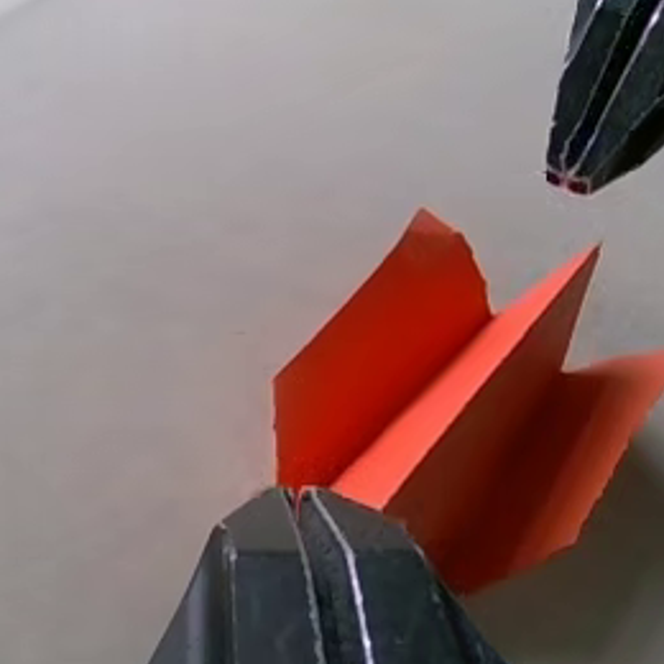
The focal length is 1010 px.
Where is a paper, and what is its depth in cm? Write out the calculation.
Location: (432, 407)
Endpoints: (342, 306), (611, 473)
Size in the image = √((611 - 342)² + (473 - 306)²) = 317 px
True size ≈ 6.1 cm
Distance from the camera = focal length × true size / size in the image = 1010 × 6.1 / 317 = 19.4 cm
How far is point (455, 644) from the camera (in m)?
0.07
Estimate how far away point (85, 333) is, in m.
0.23
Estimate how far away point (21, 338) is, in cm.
22.9
